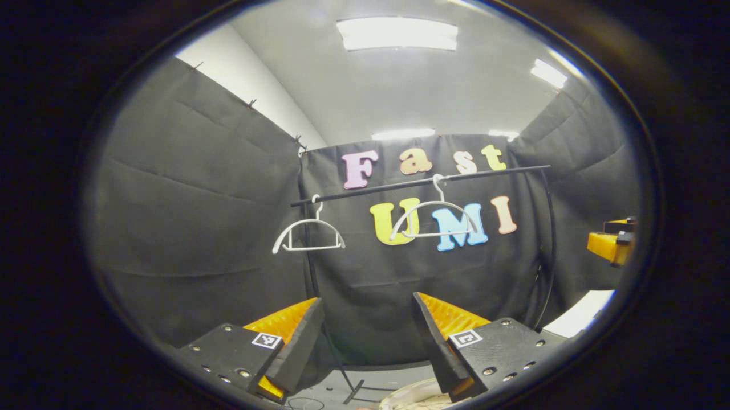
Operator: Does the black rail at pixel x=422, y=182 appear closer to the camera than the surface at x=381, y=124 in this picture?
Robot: Yes.
